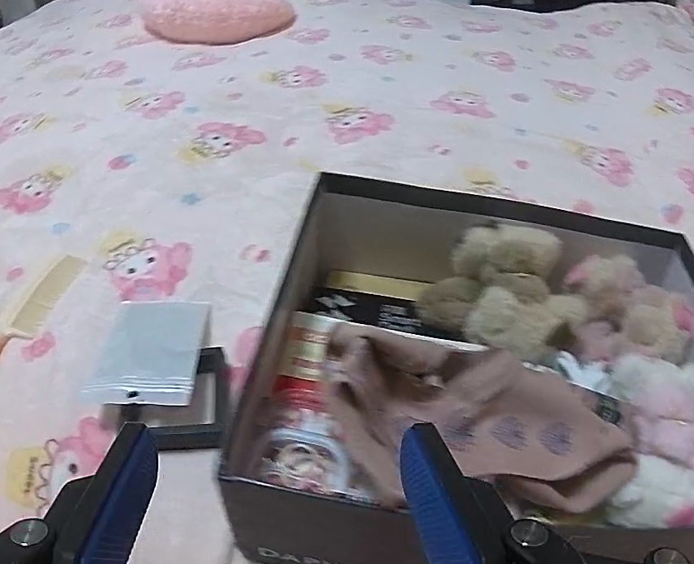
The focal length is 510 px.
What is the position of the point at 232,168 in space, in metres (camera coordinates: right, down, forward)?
(-0.118, -0.119, 0.519)

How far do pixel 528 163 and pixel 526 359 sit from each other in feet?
1.099

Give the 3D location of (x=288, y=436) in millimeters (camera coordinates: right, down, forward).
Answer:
(-28, 77, 249)

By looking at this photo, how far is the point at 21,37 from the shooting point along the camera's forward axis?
0.917m

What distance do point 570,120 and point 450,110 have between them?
180 millimetres

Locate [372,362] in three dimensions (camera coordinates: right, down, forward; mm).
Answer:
(12, 35, 224)

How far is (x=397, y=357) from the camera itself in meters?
0.229

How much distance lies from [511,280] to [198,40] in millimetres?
742

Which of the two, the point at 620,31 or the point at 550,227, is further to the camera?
the point at 620,31

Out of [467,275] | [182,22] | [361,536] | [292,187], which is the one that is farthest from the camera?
[182,22]

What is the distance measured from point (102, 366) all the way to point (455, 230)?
10.36 inches

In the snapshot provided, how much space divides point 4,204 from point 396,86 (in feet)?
1.722

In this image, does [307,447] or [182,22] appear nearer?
[307,447]

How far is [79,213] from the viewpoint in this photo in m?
0.460

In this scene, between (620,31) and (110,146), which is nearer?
(110,146)

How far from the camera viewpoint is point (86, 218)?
455mm

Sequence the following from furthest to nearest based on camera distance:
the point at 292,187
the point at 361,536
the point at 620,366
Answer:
the point at 292,187, the point at 620,366, the point at 361,536

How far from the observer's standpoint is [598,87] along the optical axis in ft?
2.428

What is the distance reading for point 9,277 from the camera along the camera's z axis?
1.273 ft

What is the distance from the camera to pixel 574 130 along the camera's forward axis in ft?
2.074

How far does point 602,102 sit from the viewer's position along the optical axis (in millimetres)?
702

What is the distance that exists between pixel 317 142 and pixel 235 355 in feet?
0.973

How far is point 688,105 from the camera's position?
602 millimetres
